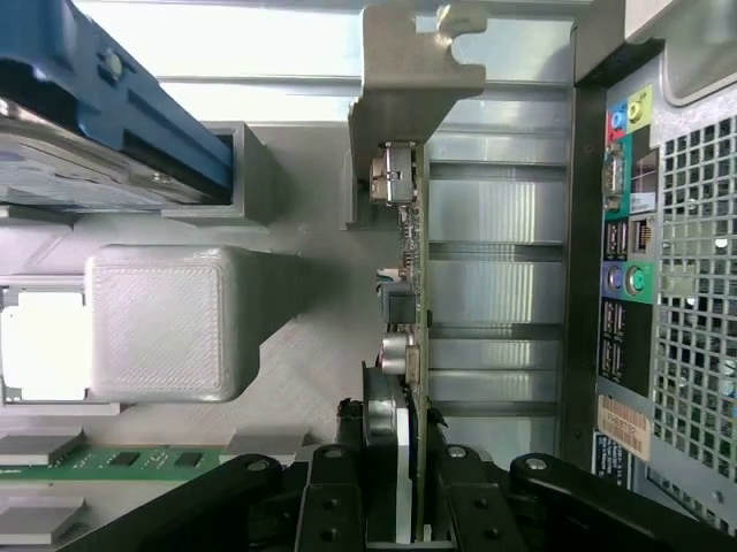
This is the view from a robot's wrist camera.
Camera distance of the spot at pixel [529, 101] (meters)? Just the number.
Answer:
0.221
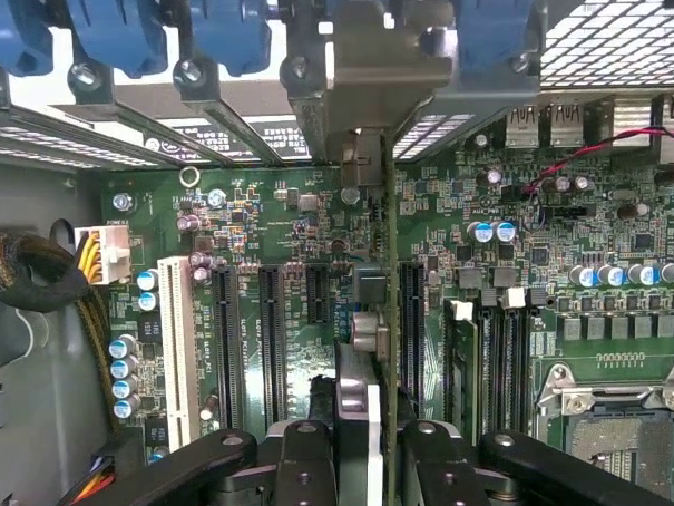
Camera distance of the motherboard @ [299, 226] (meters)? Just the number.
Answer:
0.192
